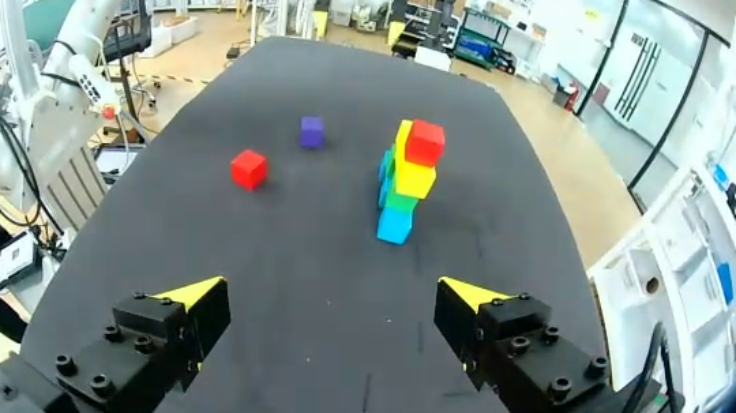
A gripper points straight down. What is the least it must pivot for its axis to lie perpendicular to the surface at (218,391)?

0 deg

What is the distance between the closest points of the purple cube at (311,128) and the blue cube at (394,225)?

14.3 centimetres

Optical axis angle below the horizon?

47 deg

